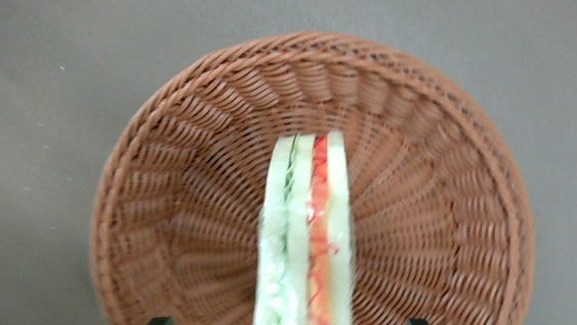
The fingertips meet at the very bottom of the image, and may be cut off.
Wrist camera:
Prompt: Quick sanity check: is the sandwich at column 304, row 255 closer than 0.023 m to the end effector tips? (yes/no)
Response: No.

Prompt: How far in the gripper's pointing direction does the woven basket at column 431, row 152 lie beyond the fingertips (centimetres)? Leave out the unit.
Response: 12.7

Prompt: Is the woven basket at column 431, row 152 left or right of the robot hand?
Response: right

